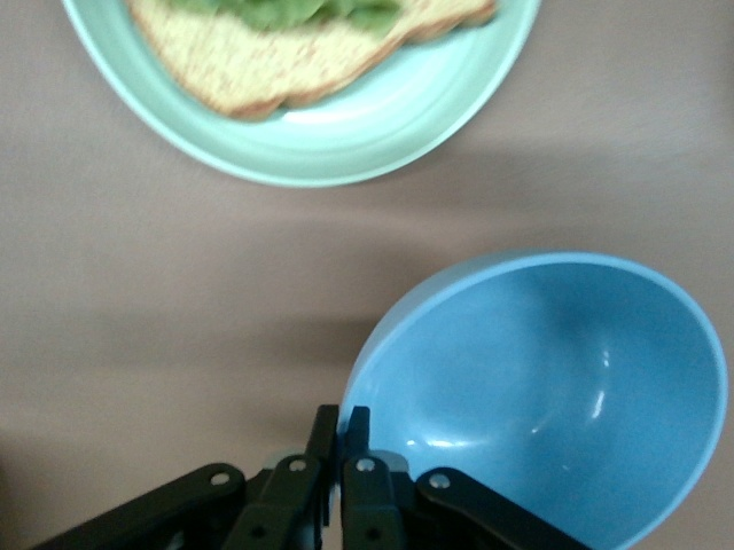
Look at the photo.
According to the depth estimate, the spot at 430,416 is 0.20 metres from the camera.
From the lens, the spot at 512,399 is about 0.20 metres away.
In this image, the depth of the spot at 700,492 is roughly 0.30 metres.
